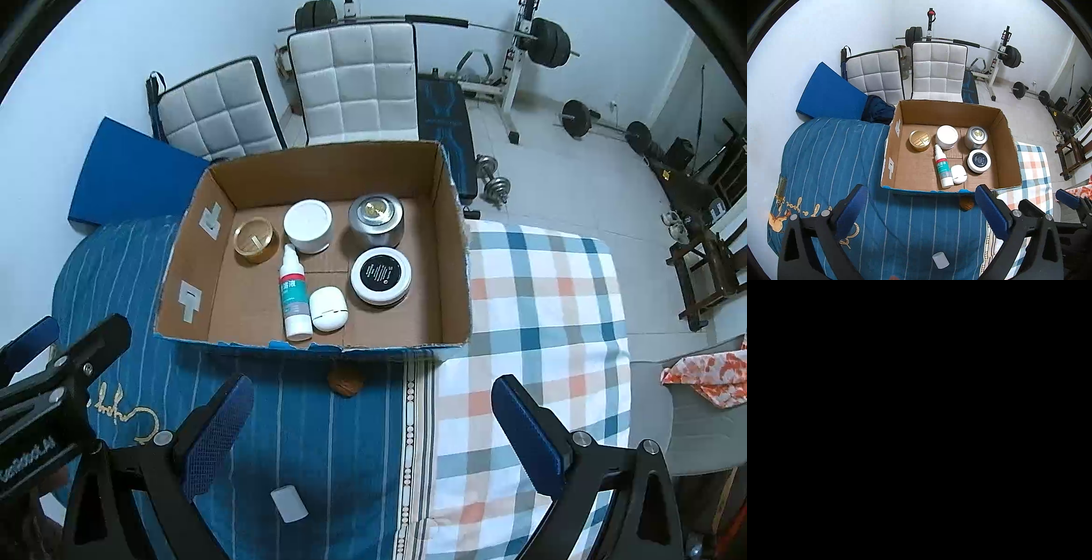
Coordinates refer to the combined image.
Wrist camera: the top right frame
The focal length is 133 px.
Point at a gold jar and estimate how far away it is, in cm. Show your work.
Position in the image: (920, 141)
Endpoints: (909, 140), (930, 142)
Span in pixels = sqrt((930 - 909)^2 + (142 - 140)^2) = 21 px
Real span ≈ 6.3 cm
Distance from the camera = focal length * real span / span in pixels = 133 * 6.3 / 21 = 39.9 cm
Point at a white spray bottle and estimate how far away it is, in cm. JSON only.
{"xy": [943, 167], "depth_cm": 34.9}
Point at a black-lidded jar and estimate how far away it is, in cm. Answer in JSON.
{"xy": [978, 161], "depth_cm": 35.5}
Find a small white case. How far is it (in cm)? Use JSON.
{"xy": [959, 174], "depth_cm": 34.7}
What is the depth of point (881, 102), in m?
0.831
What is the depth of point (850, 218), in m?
0.073
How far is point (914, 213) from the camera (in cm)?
31.9
